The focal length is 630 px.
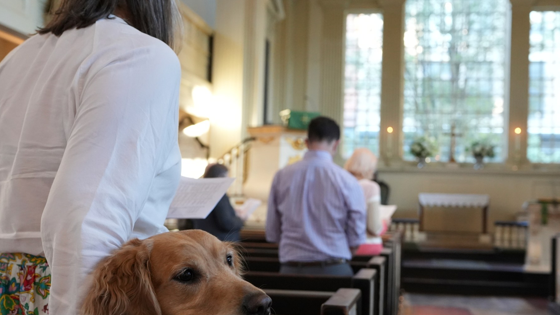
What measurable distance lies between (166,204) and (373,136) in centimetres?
1441

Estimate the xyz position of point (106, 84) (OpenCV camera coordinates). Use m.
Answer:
(-0.27, -0.11, 0.98)

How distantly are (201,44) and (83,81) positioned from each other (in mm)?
10129

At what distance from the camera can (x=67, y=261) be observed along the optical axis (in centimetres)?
86

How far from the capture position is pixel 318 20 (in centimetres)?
1543

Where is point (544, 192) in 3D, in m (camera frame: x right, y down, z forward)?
(5.89, 0.77, 14.04)

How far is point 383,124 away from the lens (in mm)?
15034

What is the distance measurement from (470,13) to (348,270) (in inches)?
534

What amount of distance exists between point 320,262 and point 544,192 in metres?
12.1

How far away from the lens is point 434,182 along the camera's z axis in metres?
14.3

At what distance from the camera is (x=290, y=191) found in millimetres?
3376

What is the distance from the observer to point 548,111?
48.7 ft

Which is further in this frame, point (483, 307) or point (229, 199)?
point (483, 307)

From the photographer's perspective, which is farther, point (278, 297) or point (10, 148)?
point (278, 297)

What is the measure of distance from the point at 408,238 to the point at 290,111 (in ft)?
15.5

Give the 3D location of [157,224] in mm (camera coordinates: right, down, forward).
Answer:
(-212, 115, 1095)

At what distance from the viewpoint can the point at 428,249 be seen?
36.7 feet

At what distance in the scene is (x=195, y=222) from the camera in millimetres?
4061

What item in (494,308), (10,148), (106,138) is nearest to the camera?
(106,138)

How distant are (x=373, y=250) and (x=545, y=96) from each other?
12.3 m

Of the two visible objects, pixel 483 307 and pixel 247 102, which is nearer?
pixel 483 307

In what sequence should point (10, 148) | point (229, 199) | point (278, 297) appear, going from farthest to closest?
point (229, 199) → point (278, 297) → point (10, 148)

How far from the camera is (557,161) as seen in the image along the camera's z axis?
14.7 metres
